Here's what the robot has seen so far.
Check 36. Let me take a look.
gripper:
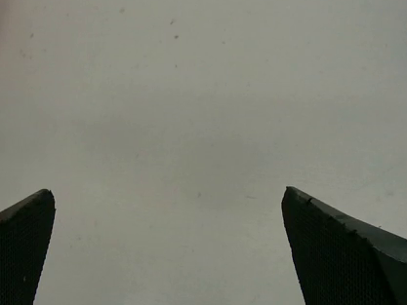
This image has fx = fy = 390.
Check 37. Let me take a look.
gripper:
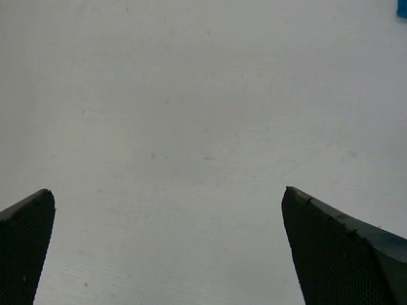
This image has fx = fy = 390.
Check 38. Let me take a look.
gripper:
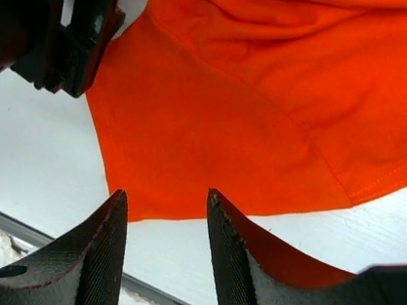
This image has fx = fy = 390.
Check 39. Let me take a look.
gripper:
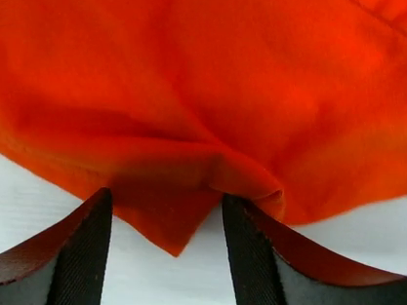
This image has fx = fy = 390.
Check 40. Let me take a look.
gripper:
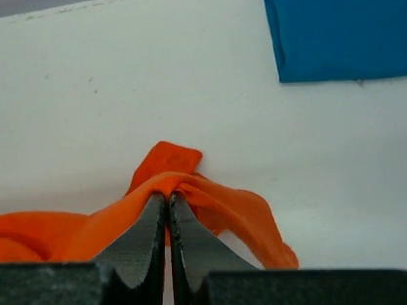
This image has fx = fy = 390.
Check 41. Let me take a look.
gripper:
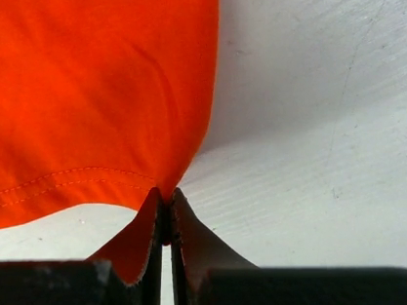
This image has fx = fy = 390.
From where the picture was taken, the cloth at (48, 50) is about 5.3 in away.
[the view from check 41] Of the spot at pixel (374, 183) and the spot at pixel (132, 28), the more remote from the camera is the spot at pixel (374, 183).
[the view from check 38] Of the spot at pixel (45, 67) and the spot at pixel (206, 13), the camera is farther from the spot at pixel (206, 13).
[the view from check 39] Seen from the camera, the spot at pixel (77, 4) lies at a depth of 4.7 in.
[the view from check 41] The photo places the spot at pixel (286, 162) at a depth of 6.2 in.
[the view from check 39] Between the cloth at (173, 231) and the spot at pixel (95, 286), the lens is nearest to the spot at pixel (95, 286).
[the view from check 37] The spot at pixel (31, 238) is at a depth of 4.8 in.
